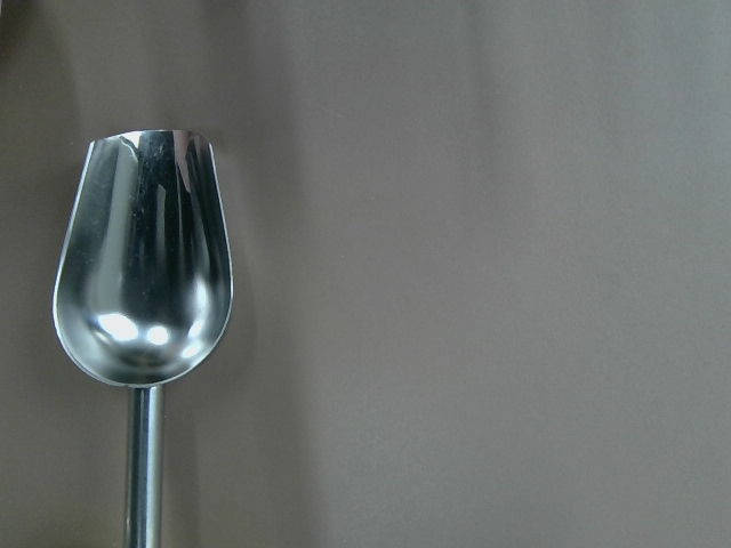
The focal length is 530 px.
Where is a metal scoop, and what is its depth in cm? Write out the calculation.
Pixel: (143, 275)
Opposite edges: (53, 317), (212, 351)
Size in pixels = √((212 − 53)² + (351 − 317)²) = 163 px
Physical size ≈ 8.9 cm
Depth = focal length × physical size ÷ size in pixels = 530 × 8.9 ÷ 163 = 28.9 cm
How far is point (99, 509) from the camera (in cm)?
33.4
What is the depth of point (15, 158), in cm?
32.0
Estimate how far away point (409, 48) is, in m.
0.312
